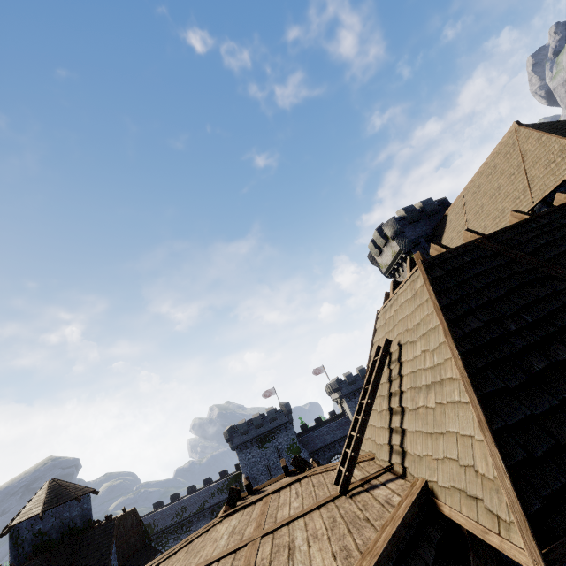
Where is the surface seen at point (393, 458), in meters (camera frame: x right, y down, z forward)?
(2.07, 3.28, 5.29)

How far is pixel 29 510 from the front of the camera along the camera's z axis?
22938 mm

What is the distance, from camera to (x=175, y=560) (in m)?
5.90

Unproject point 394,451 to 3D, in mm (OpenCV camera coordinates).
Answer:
(2116, 3186, 5352)

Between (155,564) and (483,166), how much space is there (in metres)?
27.0

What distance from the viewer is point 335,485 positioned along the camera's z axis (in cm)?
561

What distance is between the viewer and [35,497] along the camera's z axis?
24109 mm

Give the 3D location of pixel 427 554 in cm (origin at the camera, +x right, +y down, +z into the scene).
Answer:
(157, 294, 307)

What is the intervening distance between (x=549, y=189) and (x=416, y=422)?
16.5 metres

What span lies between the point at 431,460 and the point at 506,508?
60.7 inches

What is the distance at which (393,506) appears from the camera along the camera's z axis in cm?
388

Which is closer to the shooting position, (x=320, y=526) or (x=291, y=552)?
(x=291, y=552)

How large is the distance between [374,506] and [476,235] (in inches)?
217

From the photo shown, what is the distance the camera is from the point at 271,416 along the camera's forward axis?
47.2 meters

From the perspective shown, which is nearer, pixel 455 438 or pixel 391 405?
pixel 455 438

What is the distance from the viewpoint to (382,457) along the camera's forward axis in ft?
19.4

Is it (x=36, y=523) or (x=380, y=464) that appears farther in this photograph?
(x=36, y=523)

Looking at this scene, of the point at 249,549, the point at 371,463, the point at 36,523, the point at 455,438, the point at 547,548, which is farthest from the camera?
the point at 36,523

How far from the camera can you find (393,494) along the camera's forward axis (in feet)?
13.9

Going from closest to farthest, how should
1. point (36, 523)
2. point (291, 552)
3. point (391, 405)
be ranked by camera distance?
point (291, 552), point (391, 405), point (36, 523)

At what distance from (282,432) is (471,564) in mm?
49093

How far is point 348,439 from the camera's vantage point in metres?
5.93

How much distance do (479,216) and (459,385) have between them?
2142 cm
